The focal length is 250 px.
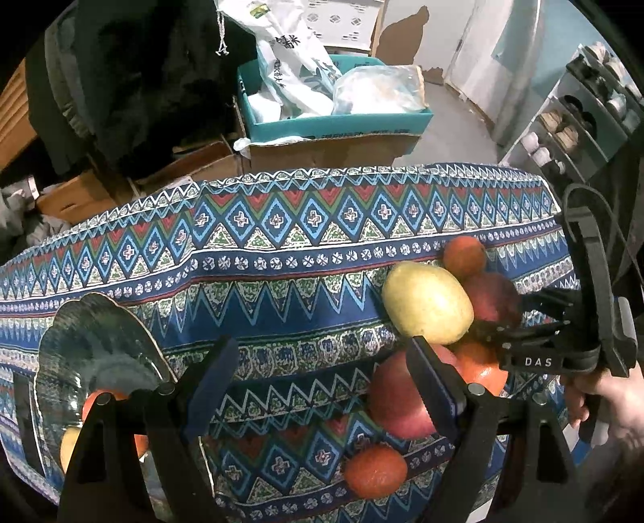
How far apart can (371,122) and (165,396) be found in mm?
442

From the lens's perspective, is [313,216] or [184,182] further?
[184,182]

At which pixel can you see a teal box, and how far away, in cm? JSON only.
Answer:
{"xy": [338, 121], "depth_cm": 34.0}

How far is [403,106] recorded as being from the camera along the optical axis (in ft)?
1.246

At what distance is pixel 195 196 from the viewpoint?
22.1cm

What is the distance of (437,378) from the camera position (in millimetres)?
78

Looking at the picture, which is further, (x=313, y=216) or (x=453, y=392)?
(x=313, y=216)

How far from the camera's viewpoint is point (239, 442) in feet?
0.456

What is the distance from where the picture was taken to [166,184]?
1.812ft

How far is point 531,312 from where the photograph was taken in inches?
9.33

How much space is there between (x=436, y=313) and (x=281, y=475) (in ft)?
0.550

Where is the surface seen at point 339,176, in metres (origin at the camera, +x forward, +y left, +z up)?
(0.237, -0.019, 0.096)

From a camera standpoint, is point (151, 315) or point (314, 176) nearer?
point (151, 315)

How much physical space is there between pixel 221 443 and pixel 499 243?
375 mm

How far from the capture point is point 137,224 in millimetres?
207

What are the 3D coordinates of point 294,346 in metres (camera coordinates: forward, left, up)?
(0.186, 0.021, -0.059)

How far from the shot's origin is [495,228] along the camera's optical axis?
0.274 m

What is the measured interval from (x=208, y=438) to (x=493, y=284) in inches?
10.50
